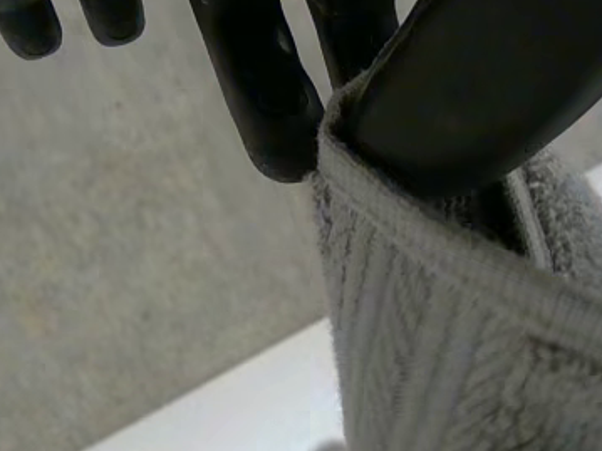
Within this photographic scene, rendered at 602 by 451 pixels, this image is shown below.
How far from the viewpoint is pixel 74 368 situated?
0.706 metres

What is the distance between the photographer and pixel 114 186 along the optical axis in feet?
2.317

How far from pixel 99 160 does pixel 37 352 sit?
21.3cm

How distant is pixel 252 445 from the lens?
0.554 metres

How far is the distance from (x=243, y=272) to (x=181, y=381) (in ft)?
0.459

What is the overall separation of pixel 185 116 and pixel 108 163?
0.318ft

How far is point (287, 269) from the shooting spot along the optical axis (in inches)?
30.23

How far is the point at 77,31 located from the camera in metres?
0.685

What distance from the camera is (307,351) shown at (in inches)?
27.62

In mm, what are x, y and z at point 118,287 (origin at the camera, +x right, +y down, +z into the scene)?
(-197, 67, 714)

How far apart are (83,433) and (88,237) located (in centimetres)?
21.3

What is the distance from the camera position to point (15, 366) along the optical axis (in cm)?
68.9

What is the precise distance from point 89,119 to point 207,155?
0.128m

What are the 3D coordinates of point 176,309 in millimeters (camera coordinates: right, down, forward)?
(-137, 93, 734)

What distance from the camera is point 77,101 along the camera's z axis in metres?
0.689

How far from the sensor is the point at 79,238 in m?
0.699

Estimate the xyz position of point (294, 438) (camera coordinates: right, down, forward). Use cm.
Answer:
(-0.5, 17.4, 53.6)

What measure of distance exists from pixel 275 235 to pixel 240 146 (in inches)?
4.29
